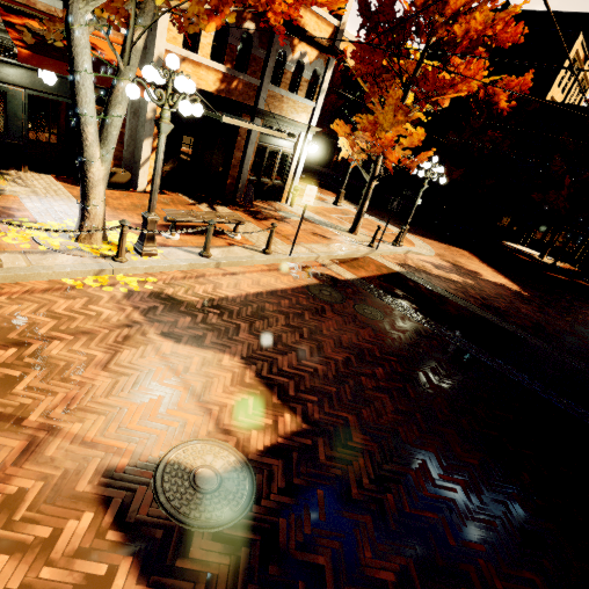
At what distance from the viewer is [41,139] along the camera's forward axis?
35.6 feet

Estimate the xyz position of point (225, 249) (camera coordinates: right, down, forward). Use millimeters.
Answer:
(-1771, -1132, 9349)

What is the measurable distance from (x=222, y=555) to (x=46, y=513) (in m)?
1.51

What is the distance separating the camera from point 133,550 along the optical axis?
9.72 feet

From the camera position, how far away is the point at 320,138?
4034 centimetres

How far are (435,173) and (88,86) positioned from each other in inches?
519

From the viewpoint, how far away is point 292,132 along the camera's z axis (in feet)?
50.7

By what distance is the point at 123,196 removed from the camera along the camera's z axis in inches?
425

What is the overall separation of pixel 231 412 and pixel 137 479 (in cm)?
140

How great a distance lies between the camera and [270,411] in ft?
16.1

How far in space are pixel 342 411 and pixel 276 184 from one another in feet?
41.7

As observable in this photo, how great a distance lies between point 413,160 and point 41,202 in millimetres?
11622

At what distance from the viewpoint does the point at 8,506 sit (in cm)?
294

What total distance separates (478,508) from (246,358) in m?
3.57

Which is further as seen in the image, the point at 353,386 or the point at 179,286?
the point at 179,286

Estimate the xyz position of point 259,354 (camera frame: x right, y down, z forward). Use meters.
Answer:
(-0.59, 0.97, 5.99)

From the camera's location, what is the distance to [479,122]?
2633 centimetres

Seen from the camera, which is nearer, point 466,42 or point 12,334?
point 12,334

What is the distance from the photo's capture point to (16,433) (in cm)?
351

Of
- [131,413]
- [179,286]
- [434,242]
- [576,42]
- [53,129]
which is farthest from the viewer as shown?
[576,42]

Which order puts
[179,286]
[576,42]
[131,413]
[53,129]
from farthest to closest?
[576,42] → [53,129] → [179,286] → [131,413]

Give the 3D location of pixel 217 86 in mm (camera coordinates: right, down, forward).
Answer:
(-2561, -6835, 12141)

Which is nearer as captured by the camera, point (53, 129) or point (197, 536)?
point (197, 536)
